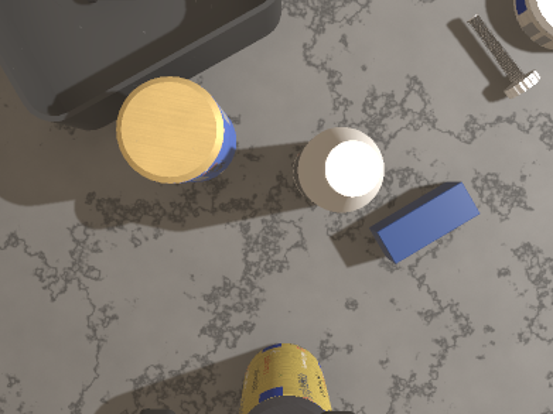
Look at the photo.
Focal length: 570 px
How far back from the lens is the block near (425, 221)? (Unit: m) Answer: 0.437 metres.
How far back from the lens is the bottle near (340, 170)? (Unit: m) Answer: 0.302 metres.
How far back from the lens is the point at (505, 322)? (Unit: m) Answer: 0.480 metres.
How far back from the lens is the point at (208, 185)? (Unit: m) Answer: 0.474 metres.
